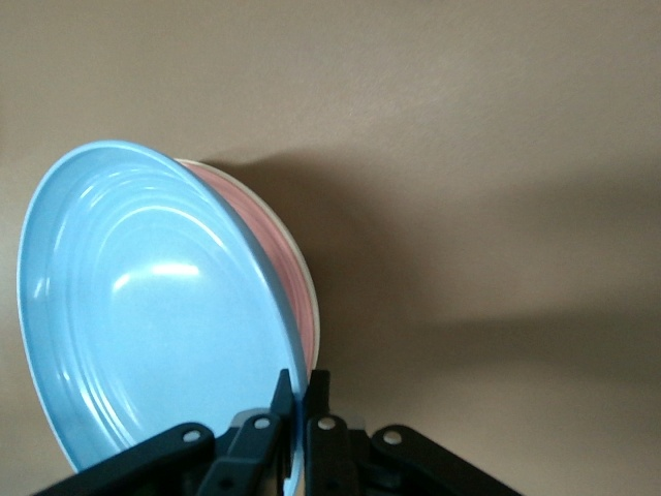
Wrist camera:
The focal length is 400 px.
Along the camera's viewing axis, the spot at pixel (367, 111) is 0.219 meters out.
Measured from the camera, the spot at pixel (203, 33) is 0.248 meters away.
The z-distance from the camera to the spot at pixel (293, 397) is 0.139 meters.
The distance from the camera to the spot at pixel (493, 203) is 0.205 meters.
